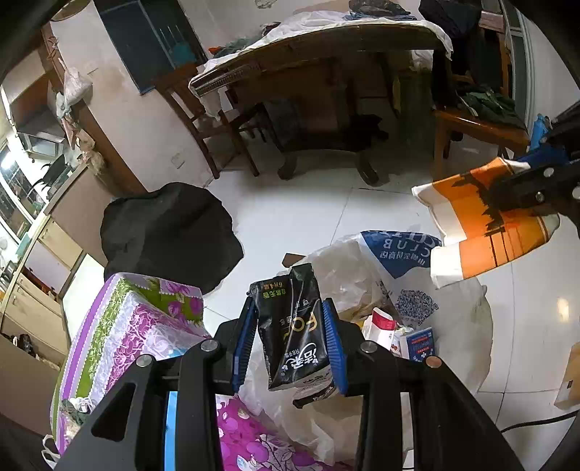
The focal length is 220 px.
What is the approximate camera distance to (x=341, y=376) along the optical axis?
0.069 m

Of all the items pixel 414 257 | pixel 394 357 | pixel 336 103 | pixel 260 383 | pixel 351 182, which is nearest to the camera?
pixel 394 357

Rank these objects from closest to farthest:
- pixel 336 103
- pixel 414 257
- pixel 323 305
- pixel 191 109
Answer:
pixel 323 305 < pixel 414 257 < pixel 336 103 < pixel 191 109

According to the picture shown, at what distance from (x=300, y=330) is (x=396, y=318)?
0.281 metres

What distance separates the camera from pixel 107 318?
282mm

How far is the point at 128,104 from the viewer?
88.0 cm

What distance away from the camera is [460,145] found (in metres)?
0.981

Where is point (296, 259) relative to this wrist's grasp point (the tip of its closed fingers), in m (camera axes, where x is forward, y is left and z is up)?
(0.470, -0.020, -0.001)

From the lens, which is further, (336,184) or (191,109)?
(191,109)

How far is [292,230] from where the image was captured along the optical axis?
0.999 m

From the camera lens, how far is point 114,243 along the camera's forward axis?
0.937 metres

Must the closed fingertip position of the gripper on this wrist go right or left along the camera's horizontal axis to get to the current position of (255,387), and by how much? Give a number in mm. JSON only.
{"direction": "left", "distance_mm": 29}

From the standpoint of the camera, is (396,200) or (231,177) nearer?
(396,200)

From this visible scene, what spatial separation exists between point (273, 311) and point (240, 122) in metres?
1.383

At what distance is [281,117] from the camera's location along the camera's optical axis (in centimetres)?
131.8

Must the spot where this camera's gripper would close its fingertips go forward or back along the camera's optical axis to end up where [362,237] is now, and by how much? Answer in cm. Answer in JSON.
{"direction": "forward", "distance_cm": 11.5}

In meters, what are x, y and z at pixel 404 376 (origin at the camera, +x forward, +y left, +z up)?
(0.062, -0.041, -0.046)

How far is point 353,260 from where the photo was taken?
0.870 ft

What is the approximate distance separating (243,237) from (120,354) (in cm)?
88.2

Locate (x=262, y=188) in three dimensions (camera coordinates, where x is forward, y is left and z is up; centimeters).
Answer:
(128.5, 15.5, 34.4)

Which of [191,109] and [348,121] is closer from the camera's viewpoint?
[348,121]

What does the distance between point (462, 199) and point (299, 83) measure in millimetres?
732

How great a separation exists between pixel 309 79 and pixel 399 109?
85.2 cm

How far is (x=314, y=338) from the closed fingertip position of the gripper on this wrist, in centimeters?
3.4

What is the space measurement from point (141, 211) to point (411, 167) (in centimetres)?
148.0

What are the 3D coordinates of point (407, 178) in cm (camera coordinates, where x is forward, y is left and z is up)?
(96.1, -59.2, 34.4)

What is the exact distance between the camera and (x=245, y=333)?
0.089 meters
